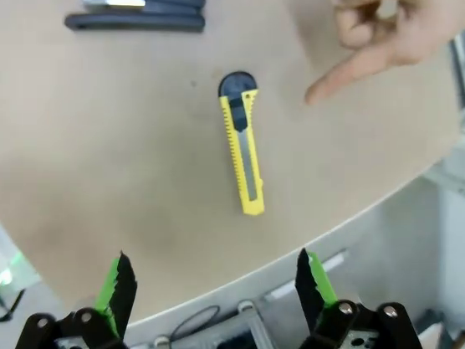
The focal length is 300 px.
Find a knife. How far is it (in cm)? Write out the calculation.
Position in the image: (242, 152)
Opposite edges: (235, 72), (255, 215)
Size in the image = sqrt((255 - 235)**2 + (215 - 72)**2) = 144 px
Actual size ~ 14.6 cm
Depth = focal length * actual size / size in the image = 300 * 14.6 / 144 = 30.4 cm
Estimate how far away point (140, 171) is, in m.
0.290
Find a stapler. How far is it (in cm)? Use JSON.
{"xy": [138, 12], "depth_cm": 22.1}
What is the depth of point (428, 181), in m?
1.429
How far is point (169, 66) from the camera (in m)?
0.266
